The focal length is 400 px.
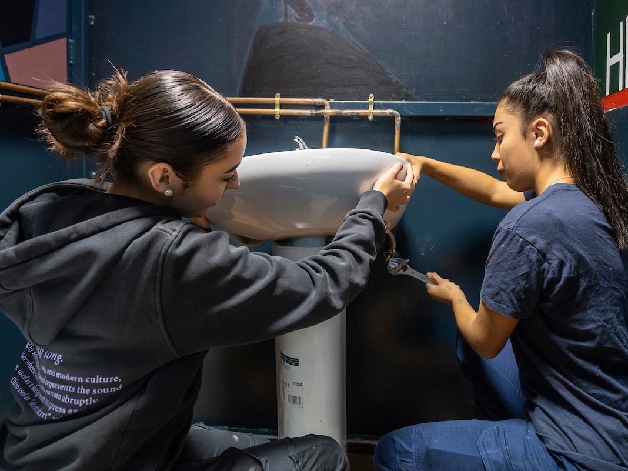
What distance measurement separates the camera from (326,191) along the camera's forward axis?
0.74 m

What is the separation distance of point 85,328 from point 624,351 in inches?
30.6

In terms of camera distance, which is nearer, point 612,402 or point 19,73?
point 612,402

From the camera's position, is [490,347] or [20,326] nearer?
[20,326]

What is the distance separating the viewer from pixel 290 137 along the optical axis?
3.86ft

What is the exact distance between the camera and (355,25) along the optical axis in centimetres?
114

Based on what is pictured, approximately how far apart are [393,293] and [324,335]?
1.27ft

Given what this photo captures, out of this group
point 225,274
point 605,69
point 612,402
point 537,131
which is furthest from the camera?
point 605,69

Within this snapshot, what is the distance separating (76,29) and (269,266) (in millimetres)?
1117

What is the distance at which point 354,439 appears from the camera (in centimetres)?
124

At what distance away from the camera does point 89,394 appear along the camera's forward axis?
0.52m

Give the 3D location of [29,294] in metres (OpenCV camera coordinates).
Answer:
(-0.34, 0.07, 0.50)

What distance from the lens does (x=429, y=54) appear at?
113 cm

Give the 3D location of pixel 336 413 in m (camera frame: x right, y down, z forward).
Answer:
(0.05, 0.40, 0.90)

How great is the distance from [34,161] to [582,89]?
129 centimetres

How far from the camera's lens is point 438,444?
0.72 m

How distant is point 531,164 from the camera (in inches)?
29.9

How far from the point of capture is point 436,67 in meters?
1.13

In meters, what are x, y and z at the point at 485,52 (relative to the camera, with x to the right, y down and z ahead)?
(0.48, -0.51, 1.11)

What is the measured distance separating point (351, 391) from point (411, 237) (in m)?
0.51

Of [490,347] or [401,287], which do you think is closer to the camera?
[490,347]

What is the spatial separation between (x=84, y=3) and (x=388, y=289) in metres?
1.23

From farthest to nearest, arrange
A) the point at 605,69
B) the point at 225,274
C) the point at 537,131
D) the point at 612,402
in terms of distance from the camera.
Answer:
the point at 605,69 → the point at 537,131 → the point at 612,402 → the point at 225,274
